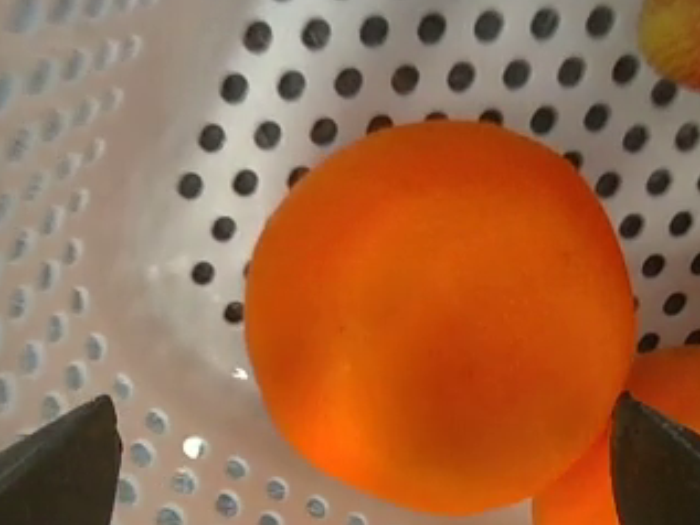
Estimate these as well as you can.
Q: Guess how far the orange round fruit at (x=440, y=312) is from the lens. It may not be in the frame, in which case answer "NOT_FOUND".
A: I'd estimate 13.9 cm.
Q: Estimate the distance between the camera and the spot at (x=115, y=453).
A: Maybe 14.8 cm.
